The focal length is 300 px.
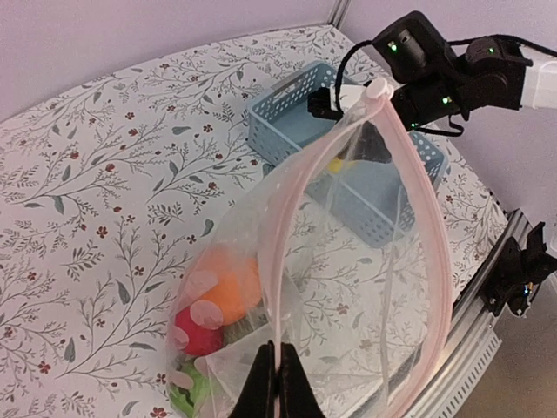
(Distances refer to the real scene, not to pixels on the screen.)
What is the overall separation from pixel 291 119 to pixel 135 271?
1.182ft

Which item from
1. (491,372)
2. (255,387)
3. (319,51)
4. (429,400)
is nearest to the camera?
(255,387)

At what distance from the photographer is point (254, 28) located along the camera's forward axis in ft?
2.10

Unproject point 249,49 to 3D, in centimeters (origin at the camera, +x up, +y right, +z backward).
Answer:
(34.6, -5.9, -59.7)

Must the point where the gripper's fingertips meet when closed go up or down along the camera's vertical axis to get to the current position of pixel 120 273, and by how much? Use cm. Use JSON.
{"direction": "down", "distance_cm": 3.7}

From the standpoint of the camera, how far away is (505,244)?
504mm

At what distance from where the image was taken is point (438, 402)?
1.115 ft

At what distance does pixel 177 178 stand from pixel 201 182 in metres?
0.04

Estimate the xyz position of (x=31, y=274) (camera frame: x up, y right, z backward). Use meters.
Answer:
(-0.097, -0.340, -0.309)

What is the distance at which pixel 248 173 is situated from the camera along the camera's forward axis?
17.77 inches

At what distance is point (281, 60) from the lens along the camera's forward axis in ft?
1.97

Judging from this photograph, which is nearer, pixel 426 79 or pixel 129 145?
pixel 426 79

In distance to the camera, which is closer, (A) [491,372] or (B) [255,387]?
(B) [255,387]

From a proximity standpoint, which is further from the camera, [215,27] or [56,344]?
[215,27]

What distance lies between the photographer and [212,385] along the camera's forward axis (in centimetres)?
26.4

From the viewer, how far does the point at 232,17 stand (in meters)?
0.58

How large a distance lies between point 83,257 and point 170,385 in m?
0.20

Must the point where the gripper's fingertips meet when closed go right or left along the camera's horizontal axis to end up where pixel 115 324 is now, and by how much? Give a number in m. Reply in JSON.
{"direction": "left", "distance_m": 0.202}

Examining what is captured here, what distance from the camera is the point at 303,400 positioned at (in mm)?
62

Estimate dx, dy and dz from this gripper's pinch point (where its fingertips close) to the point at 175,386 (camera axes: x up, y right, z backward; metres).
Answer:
(-0.147, -0.111, -0.179)

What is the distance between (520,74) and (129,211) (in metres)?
0.50

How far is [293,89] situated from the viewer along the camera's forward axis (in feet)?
1.57

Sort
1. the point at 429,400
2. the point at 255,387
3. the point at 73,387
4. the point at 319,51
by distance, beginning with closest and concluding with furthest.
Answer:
the point at 255,387 < the point at 73,387 < the point at 429,400 < the point at 319,51

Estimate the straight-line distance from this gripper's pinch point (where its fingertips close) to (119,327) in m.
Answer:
0.31

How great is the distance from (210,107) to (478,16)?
1.992 ft

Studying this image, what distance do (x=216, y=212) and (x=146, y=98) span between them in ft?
0.85

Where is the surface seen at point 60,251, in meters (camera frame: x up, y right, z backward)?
(-0.064, -0.299, -0.335)
